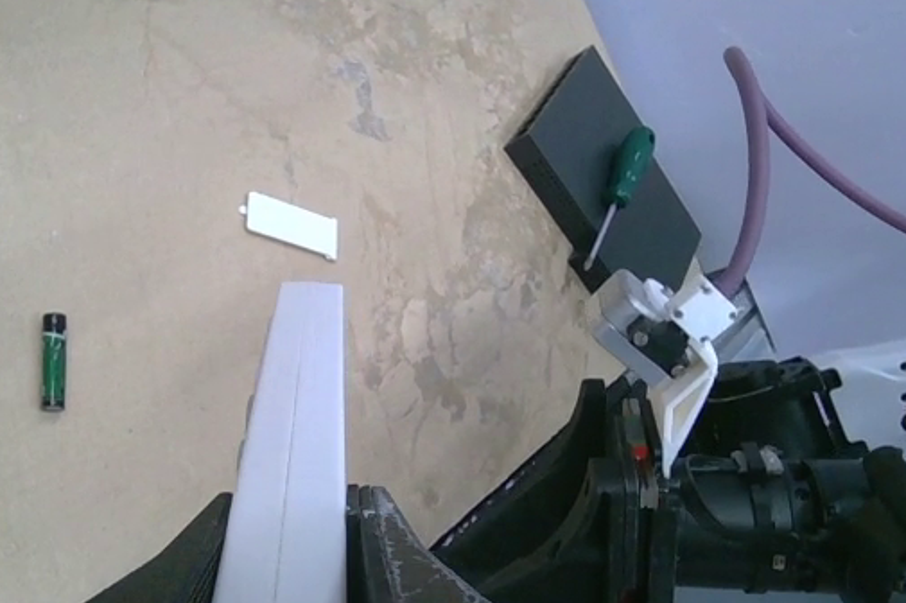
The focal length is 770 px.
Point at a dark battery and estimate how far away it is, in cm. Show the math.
Pixel: (56, 332)
Endpoints: (52, 410), (54, 313)
Size in pixels = sqrt((54 - 52)**2 + (410 - 313)**2) = 97 px
True size ~ 4.3 cm
Depth = focal length * true size / size in pixels = 770 * 4.3 / 97 = 34.1 cm
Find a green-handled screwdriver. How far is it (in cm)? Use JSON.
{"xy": [632, 158], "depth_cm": 61.4}
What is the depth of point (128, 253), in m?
0.375
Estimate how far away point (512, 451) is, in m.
0.519
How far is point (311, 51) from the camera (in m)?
0.483
